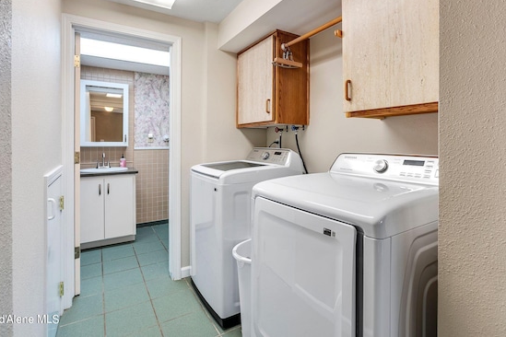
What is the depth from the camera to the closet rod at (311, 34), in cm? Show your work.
Edge pixels: (281, 48), (342, 18)
Real span across the line of sight ~ 43.9 cm
Span in the image = sqrt((342 - 281)**2 + (48 - 18)**2) = 68 px
Focal length ~ 260 px
Distance from the camera = focal length * real span / span in the image = 260 * 43.9 / 68 = 167.9 cm
